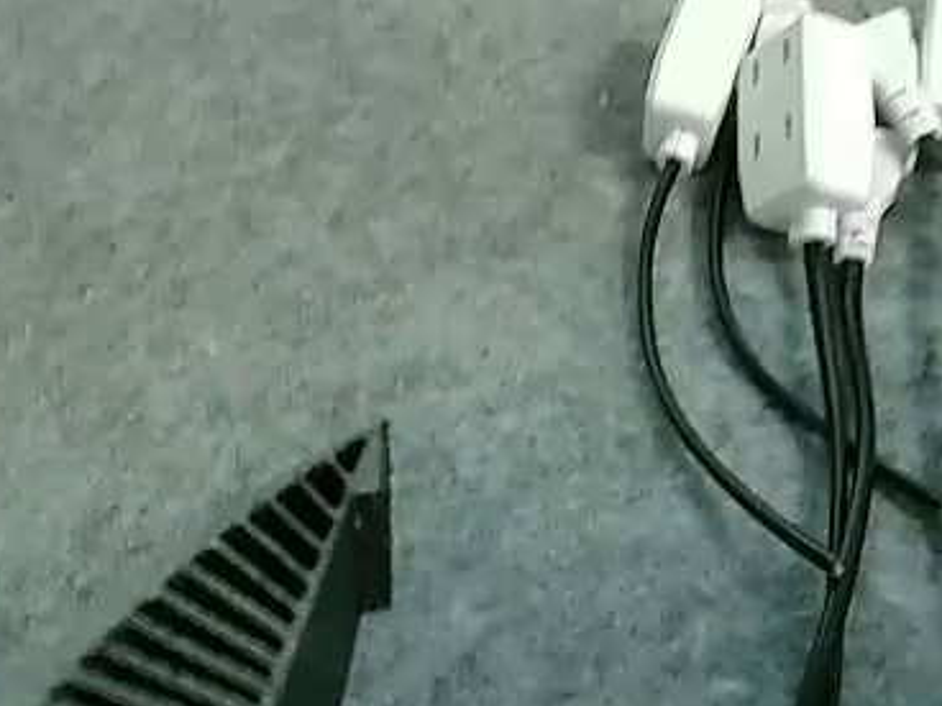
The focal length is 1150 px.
- If you slide a card upward over the picture from the bottom, which of the white two-prong plug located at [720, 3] or the white two-slot socket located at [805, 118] disappears sooner?
A. the white two-slot socket
B. the white two-prong plug
- A.
- With y measured upward from the image's bottom edge, is the y of the white two-slot socket less than the y of the white two-prong plug?
A. no
B. yes
- B.
- If the white two-prong plug were slid straight up to the top edge of the photo, would it still be in the left half?
A. no
B. yes
- A.
